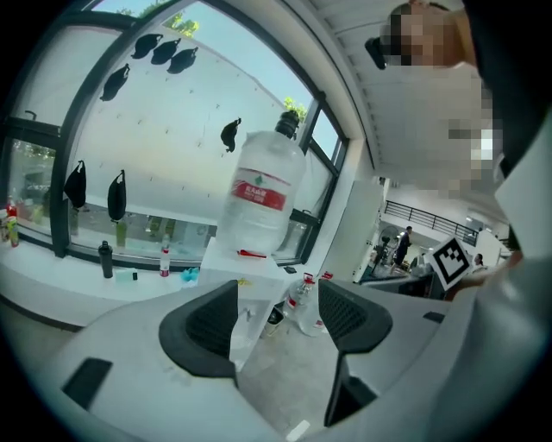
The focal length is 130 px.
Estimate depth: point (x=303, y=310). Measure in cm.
114.6 centimetres
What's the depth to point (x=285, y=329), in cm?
105.0 centimetres
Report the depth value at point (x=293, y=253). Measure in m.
1.914 metres
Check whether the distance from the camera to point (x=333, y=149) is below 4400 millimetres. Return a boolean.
True
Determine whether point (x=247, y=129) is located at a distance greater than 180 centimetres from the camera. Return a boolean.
False
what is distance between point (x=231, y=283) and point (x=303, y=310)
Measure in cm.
140.0 centimetres
